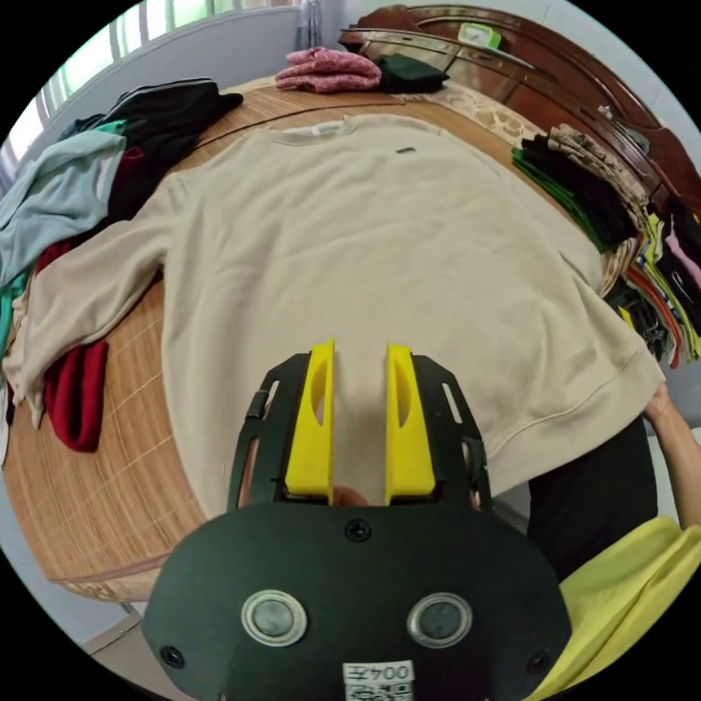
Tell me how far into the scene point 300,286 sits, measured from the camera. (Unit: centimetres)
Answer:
27.7
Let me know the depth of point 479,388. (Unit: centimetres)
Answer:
24.4
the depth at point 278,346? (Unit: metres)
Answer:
0.249
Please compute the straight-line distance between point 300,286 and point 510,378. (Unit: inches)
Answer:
11.6
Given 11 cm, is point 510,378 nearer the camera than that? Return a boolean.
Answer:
false
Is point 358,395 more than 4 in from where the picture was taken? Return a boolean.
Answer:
true
